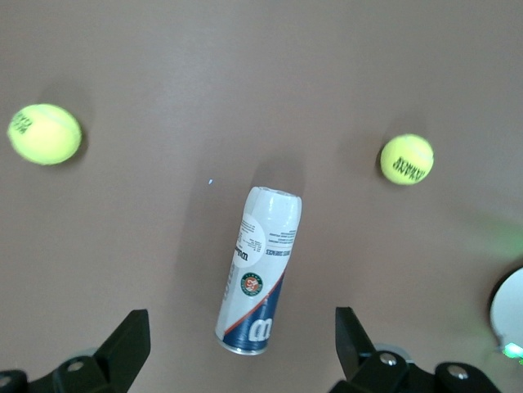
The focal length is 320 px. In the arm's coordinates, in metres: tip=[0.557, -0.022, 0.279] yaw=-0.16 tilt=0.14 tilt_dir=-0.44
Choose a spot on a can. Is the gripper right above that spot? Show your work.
Can: pixel (260, 270)
Going straight down, the gripper lands at: (226, 209)
Error right in the image ≈ 0.039 m
Error up in the image ≈ -0.067 m
Image right, in the arm's axes = (cos(yaw), sin(yaw)) = (cos(-0.16), sin(-0.16)) = (0.987, -0.159)
Image up, in the arm's axes = (-sin(yaw), cos(yaw)) = (0.159, 0.987)
Move = error right × image right + error up × image up = 0.039 × (0.987, -0.159) + (-0.067) × (0.159, 0.987) = (0.028, -0.072) m
New position = tip + move = (0.557, -0.022) + (0.028, -0.072) = (0.585, -0.094) m
Length of the move = √(0.028² + (-0.072)²) = 0.077 m
Lined up (within 0.02 m)? 0.077 ≥ 0.02, so no
